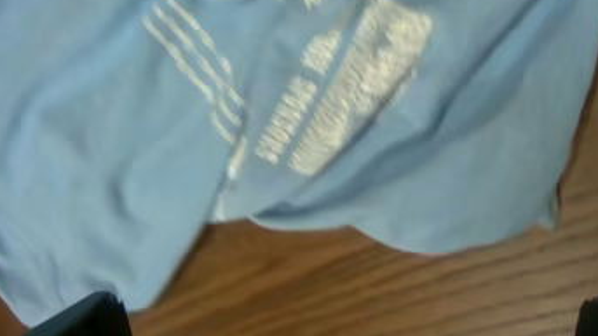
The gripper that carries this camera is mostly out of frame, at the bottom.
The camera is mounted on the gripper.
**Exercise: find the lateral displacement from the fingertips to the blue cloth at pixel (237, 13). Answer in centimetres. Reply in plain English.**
For the blue cloth at pixel (237, 13): 5.6 cm left.

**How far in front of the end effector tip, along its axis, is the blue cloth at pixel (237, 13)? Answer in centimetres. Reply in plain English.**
20.0 cm.

